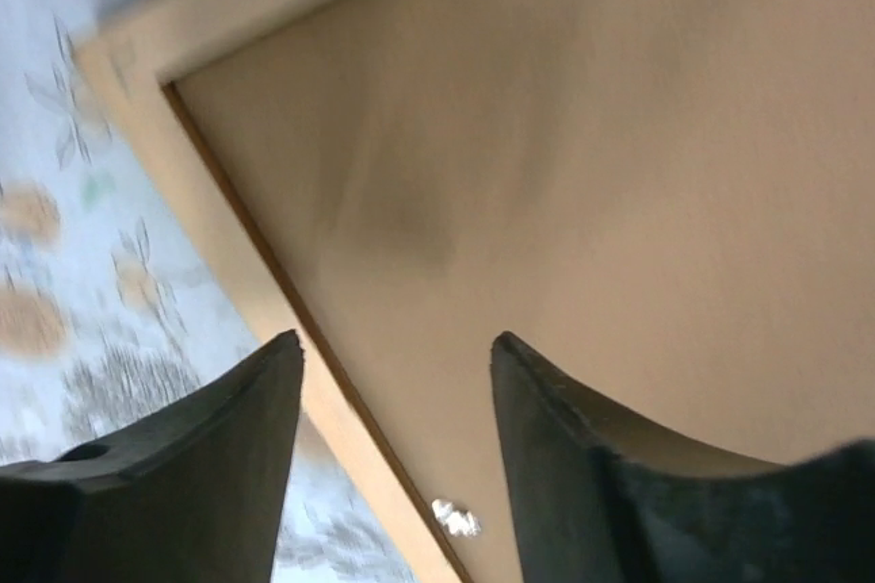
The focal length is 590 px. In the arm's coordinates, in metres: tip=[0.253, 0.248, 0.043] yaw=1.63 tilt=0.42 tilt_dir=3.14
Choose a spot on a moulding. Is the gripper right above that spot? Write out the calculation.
Moulding: pixel (253, 253)
Spot straight below the gripper: (393, 276)
Offset right in the image: about -0.041 m
Offset up in the image: about 0.010 m
Image right, in the arm's axes = (cos(yaw), sin(yaw)) = (cos(1.63), sin(1.63)) = (-0.059, 0.998)
Image up, in the arm's axes = (-sin(yaw), cos(yaw)) = (-0.998, -0.059)
Move = offset right * image right + offset up * image up = -0.041 * (-0.059, 0.998) + 0.010 * (-0.998, -0.059) = (-0.008, -0.042) m
Goal = tip + move = (0.253, 0.248) + (-0.008, -0.042) = (0.245, 0.206) m
Length of the move = sqrt((-0.008)^2 + (-0.042)^2) = 0.043 m
Lined up (within 0.02 m)? 0.043 >= 0.02, so no
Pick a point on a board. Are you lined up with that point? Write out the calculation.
Board: pixel (657, 172)
Spot straight below the gripper: (393, 276)
Offset right in the image: about 0.079 m
Offset up in the image: about 0.032 m
Image right, in the arm's axes = (cos(yaw), sin(yaw)) = (cos(1.63), sin(1.63)) = (-0.059, 0.998)
Image up, in the arm's axes = (-sin(yaw), cos(yaw)) = (-0.998, -0.059)
Move = offset right * image right + offset up * image up = 0.079 * (-0.059, 0.998) + 0.032 * (-0.998, -0.059) = (-0.037, 0.077) m
Goal = tip + move = (0.253, 0.248) + (-0.037, 0.077) = (0.216, 0.325) m
Length of the move = sqrt((-0.037)^2 + 0.077^2) = 0.085 m
Lined up (within 0.02 m)? 0.085 >= 0.02, so no
